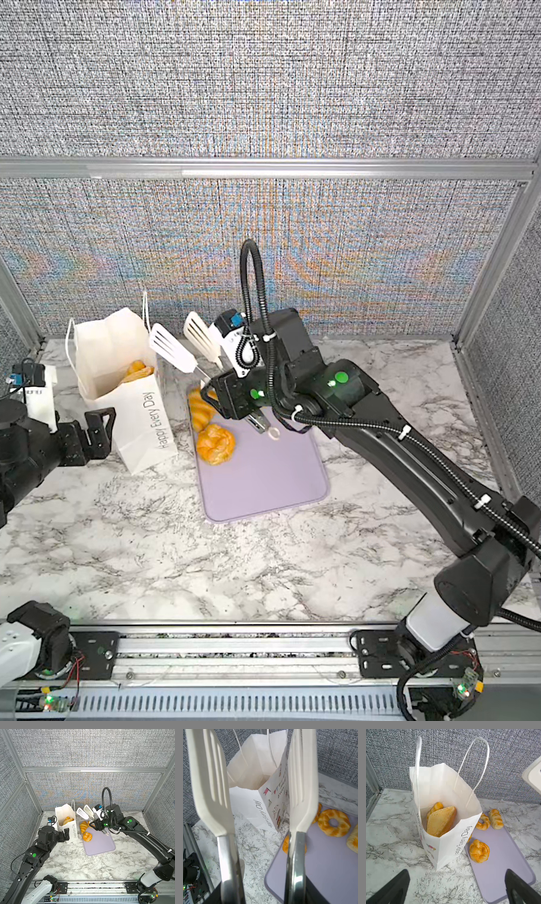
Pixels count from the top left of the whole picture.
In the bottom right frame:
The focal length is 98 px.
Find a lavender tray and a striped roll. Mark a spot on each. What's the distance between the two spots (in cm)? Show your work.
Lavender tray: pixel (508, 862), depth ~ 44.8 cm
Striped roll: pixel (496, 819), depth ~ 52.4 cm
Gap in the image plane ~ 18.5 cm
Depth gap = 52.4 - 44.8 = 7.6 cm
Straight-line distance = sqrt(gap in the image plane**2 + depth gap**2) = sqrt(18.5**2 + 7.6**2) = 20.0 cm
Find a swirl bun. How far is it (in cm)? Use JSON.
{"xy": [479, 851], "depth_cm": 39.8}
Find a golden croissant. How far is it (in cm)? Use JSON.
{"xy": [436, 806], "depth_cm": 39.5}
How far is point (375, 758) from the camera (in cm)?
48.3
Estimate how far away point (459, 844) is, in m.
0.297
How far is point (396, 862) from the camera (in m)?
0.368
